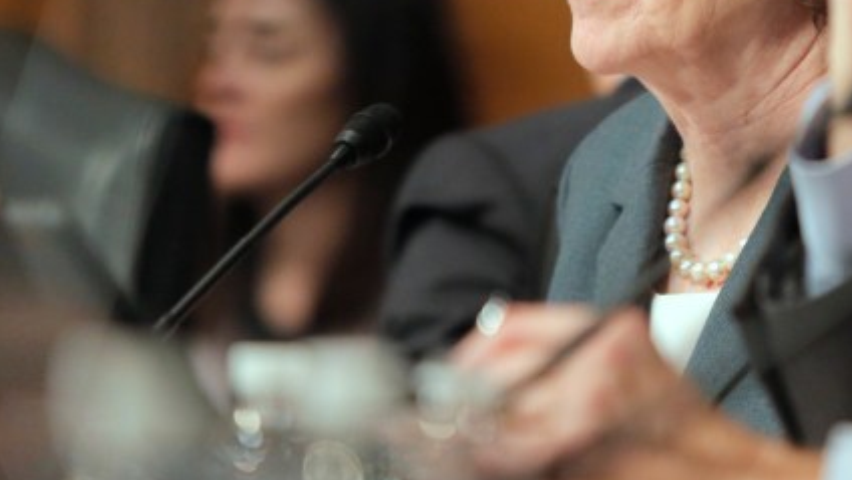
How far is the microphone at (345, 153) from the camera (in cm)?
464.1
